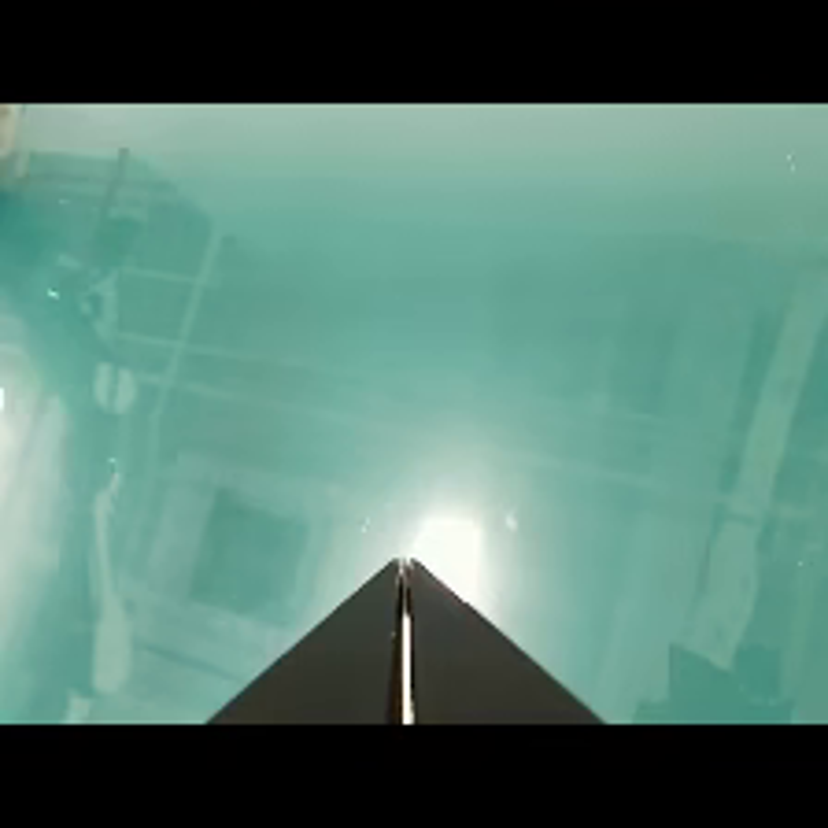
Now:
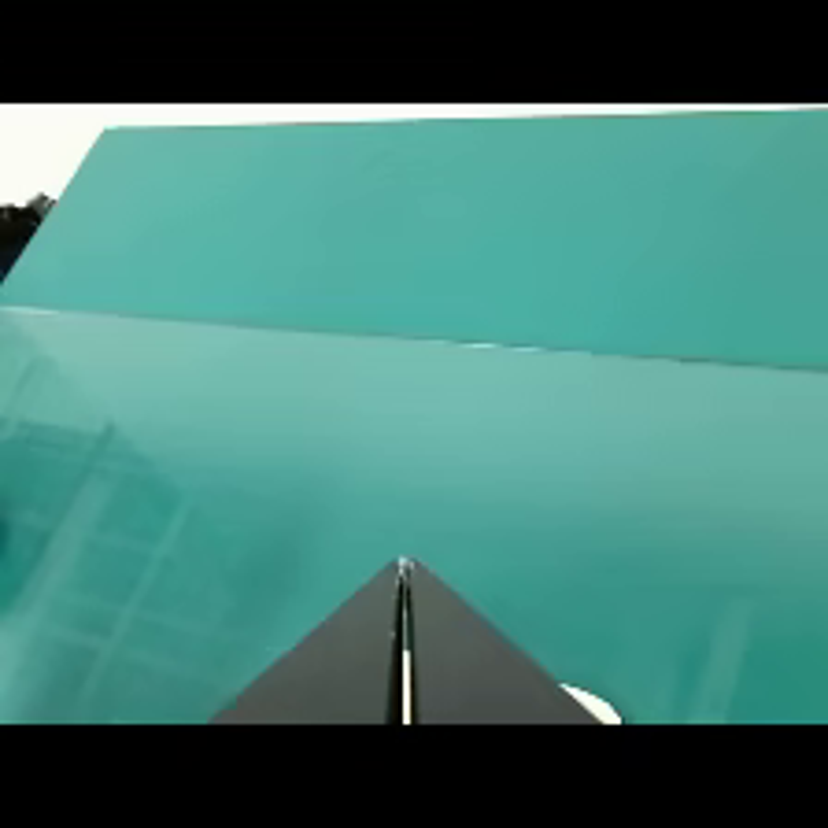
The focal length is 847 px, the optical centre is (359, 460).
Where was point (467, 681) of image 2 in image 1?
on the gripper
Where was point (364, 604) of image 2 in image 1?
on the gripper
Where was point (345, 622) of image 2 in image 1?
on the gripper
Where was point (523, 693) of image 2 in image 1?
on the gripper
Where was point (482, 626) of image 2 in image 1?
on the gripper
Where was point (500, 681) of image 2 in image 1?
on the gripper
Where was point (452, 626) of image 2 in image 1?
on the gripper
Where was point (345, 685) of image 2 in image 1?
on the gripper
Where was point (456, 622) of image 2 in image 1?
on the gripper
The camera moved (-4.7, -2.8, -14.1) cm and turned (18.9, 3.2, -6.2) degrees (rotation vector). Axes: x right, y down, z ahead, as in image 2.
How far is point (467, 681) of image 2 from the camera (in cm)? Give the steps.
In image 1: it moves with the camera, so can't triangulate
Estimated depth ≈ 11.5 cm
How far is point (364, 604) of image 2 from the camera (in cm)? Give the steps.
In image 1: it moves with the camera, so can't triangulate
Estimated depth ≈ 14.4 cm
